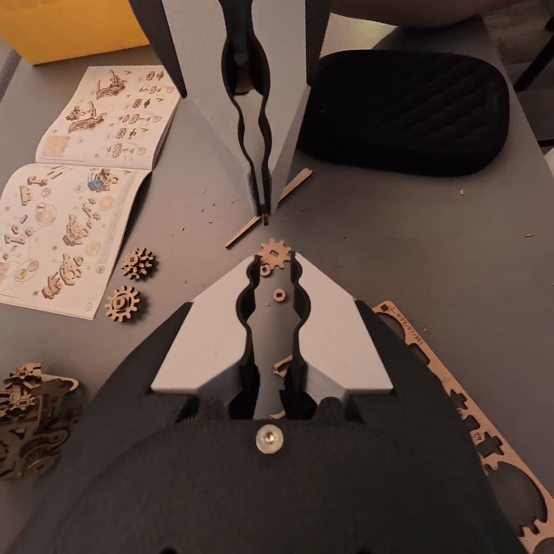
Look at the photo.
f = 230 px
the spot at (137, 357) distance from viewpoint: 0.073 metres.
farther item, the spot at (260, 410) vs the spot at (110, 317): The spot at (110, 317).
true distance the spot at (260, 410) to the spot at (83, 235): 0.220 metres.
the spot at (221, 10) minus the spot at (236, 336) depth: 0.022 metres.
the spot at (83, 235) distance from lens: 0.215 metres.
the spot at (11, 354) distance from lens: 0.191 metres.
